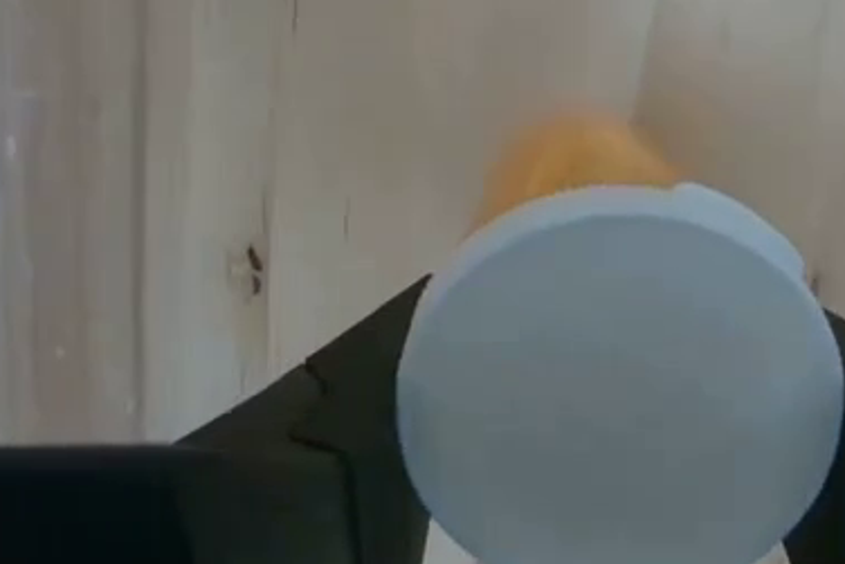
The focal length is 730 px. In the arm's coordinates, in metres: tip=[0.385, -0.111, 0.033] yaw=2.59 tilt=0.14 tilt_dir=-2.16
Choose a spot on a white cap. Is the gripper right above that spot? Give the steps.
White cap: pixel (621, 385)
Spot straight below the gripper: (589, 299)
Offset right in the image ≈ -0.001 m
Offset up in the image ≈ 0.007 m, after correcting for the viewing angle (in raw pixels, the point is below the landing spot)
Image right, in the arm's axes = (cos(yaw), sin(yaw)) = (cos(2.59), sin(2.59)) = (-0.852, 0.524)
Image up, in the arm's axes = (-sin(yaw), cos(yaw)) = (-0.524, -0.852)
Move = offset right × image right + offset up × image up = -0.001 × (-0.852, 0.524) + 0.007 × (-0.524, -0.852) = (-0.003, -0.006) m
Goal = tip + move = (0.385, -0.111) + (-0.003, -0.006) = (0.382, -0.117) m
Distance to move = √((-0.003)² + (-0.006)²) = 0.007 m
Lined up (within 0.02 m)? 0.007 < 0.02, so yes
